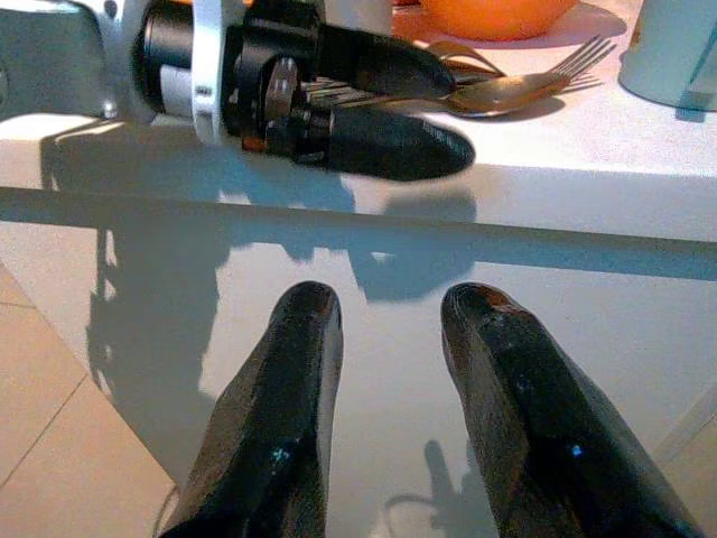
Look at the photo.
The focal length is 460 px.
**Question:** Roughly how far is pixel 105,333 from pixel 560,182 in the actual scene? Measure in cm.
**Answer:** Approx. 36.3 cm.

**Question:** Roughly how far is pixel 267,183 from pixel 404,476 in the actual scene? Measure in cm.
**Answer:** Approx. 35.4 cm.

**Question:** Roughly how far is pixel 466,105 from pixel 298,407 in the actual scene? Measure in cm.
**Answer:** Approx. 21.4 cm.

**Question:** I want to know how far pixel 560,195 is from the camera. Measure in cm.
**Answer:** Approx. 20.3 cm.

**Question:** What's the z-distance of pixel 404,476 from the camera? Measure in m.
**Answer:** Approx. 0.453 m.

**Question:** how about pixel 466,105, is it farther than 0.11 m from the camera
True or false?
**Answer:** True.

